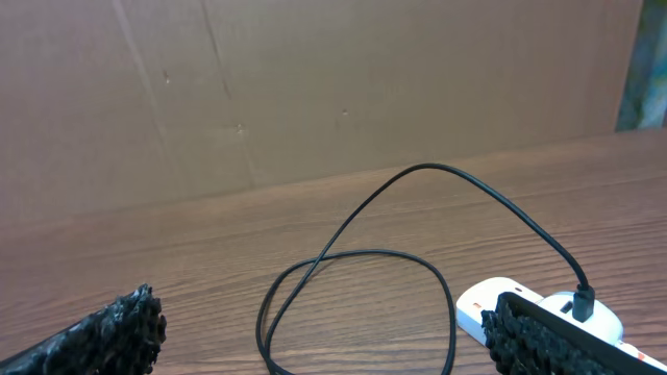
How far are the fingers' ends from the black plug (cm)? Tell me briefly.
approx 21 centimeters

